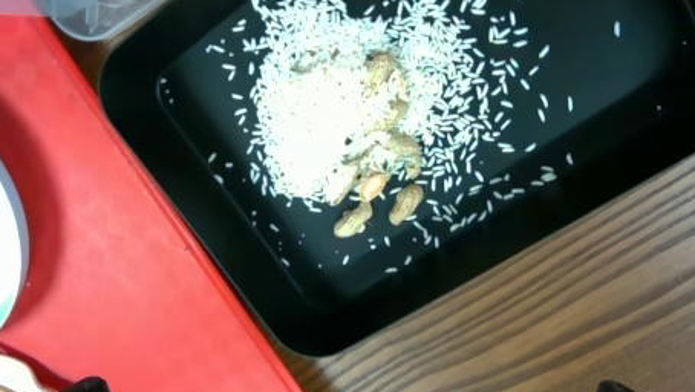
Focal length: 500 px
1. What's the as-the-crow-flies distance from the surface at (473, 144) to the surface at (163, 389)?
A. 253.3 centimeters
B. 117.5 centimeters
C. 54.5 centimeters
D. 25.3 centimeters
D
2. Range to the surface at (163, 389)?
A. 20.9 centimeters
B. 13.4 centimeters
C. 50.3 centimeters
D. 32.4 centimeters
D
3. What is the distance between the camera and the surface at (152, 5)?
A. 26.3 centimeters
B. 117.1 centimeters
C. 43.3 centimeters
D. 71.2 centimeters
A
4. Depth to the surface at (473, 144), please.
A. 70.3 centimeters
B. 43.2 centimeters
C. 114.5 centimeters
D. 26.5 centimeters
D
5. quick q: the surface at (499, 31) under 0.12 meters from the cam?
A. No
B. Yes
A
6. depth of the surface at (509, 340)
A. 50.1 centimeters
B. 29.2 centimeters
B
